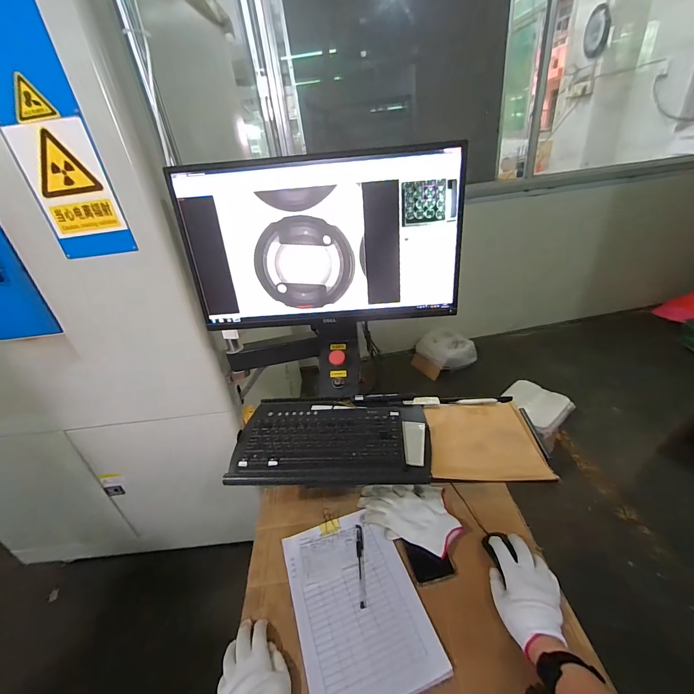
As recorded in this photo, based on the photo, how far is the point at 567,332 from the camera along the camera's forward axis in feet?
7.101

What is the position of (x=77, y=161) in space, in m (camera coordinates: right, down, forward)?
(-0.513, -0.352, 0.646)

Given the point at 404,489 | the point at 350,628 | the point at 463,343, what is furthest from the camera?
the point at 463,343

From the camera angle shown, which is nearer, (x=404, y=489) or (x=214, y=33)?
(x=404, y=489)

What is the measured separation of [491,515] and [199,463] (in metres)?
1.053

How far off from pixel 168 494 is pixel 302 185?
3.869ft

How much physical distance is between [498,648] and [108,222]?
103.7 centimetres

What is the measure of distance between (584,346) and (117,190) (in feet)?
7.932

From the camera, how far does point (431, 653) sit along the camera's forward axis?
1.726 ft

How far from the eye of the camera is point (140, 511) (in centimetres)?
119.8

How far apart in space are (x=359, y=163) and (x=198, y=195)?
0.306 m

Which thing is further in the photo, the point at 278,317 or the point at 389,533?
the point at 278,317

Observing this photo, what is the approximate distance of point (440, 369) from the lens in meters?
2.153

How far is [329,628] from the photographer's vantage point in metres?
0.571

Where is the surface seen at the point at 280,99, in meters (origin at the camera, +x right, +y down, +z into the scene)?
(-0.315, -1.172, 1.610)

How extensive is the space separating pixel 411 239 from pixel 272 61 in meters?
1.459

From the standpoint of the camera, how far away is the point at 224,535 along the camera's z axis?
1.350 metres

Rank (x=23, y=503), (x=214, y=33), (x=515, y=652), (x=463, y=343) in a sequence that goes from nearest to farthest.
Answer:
1. (x=515, y=652)
2. (x=214, y=33)
3. (x=23, y=503)
4. (x=463, y=343)

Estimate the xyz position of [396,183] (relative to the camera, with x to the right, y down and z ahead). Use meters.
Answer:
(0.091, -0.302, 0.625)

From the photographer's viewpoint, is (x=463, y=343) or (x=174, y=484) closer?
(x=174, y=484)

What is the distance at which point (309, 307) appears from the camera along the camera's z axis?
73.9cm

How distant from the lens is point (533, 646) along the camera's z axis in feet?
1.610

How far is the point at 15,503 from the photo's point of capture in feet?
4.266
